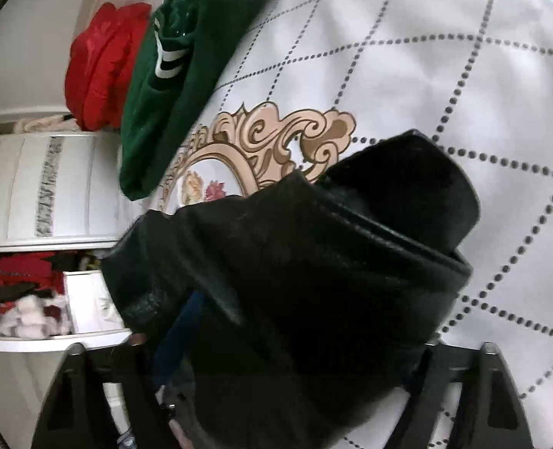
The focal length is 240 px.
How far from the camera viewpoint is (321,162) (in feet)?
0.419

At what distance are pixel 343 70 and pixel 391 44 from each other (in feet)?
0.108

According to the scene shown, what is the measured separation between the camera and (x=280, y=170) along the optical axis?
15.1 centimetres

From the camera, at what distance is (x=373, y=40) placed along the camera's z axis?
93mm

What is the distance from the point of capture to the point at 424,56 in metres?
0.076

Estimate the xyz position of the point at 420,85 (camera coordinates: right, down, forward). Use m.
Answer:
(0.067, -0.065, 0.081)

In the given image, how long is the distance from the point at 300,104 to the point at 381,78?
0.182 ft

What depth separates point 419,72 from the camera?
0.080m

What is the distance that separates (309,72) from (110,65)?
3.159 ft

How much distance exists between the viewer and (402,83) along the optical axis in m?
0.088

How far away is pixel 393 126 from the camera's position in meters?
0.095

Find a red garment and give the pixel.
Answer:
[98, 66]

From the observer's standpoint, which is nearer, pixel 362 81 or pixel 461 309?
pixel 461 309

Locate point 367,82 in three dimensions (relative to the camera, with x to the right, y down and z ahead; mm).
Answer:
(47, -74, 101)

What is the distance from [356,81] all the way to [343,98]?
0.041 feet

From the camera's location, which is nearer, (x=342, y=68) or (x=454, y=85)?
(x=454, y=85)

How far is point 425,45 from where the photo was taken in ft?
0.240
